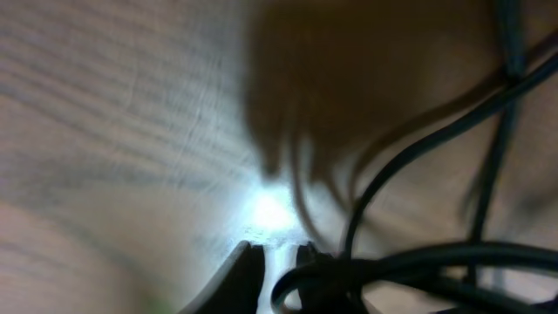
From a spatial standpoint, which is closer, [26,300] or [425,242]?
[425,242]

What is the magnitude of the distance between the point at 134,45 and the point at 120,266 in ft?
0.352

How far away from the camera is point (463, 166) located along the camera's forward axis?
10.6 cm

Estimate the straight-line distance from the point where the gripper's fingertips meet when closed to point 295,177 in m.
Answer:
0.032

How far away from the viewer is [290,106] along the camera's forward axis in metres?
0.100

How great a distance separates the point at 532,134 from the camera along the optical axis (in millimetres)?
99

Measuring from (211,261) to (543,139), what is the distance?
0.468ft

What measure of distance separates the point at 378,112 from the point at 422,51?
0.077 feet

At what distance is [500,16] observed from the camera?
0.277ft

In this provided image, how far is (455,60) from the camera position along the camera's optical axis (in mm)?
90

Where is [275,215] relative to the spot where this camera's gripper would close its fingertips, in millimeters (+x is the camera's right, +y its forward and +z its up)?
(-2, 25, 9)

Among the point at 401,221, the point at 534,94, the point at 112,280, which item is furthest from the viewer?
the point at 112,280

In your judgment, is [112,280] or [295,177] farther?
[112,280]

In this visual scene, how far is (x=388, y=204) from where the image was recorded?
0.115 m

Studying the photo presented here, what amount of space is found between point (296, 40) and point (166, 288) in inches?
5.30

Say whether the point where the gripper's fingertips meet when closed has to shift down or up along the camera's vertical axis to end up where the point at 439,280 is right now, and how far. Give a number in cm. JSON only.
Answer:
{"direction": "down", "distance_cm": 2.1}

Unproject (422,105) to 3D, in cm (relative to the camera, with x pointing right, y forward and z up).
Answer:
(4.9, 9.7, 1.8)

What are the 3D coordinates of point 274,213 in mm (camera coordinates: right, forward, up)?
(-3, 120, -24)

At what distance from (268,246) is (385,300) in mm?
62

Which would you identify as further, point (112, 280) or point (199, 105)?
point (112, 280)

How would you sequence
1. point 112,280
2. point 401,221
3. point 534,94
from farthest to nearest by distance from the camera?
point 112,280
point 401,221
point 534,94

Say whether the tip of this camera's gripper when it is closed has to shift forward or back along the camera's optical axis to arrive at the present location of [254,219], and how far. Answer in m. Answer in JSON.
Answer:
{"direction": "forward", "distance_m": 0.027}

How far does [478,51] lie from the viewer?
8.9 centimetres

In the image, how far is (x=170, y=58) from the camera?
0.313 feet

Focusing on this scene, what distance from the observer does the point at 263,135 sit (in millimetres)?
105

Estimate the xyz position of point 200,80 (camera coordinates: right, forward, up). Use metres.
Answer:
(-0.028, 0.098, 0.027)

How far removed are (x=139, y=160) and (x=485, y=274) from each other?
15.6 centimetres
